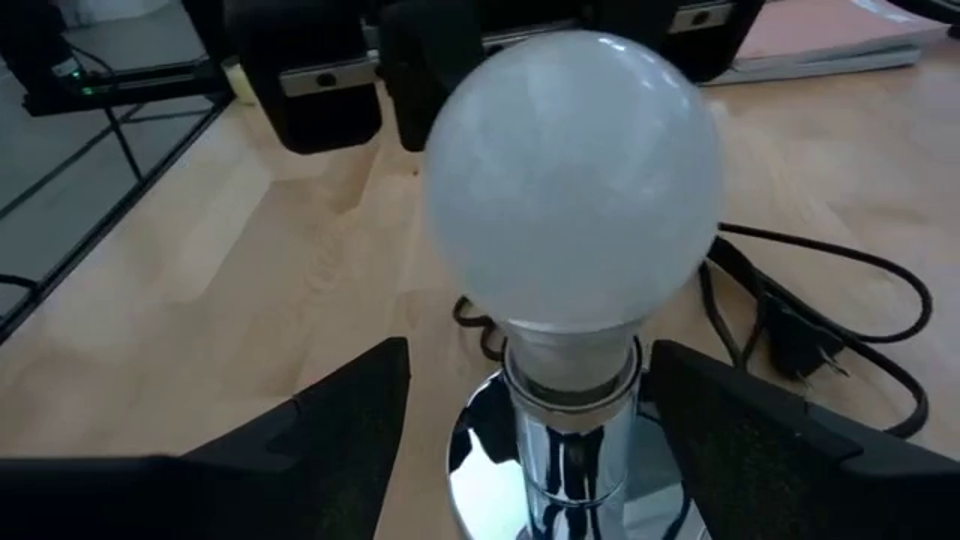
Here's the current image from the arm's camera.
<question>What move in the gripper's own frame would carry the fingertips to the bulb @ <575, 186> (meters)?</question>
<answer>Right by 0.004 m; up by 0.041 m; back by 0.017 m</answer>
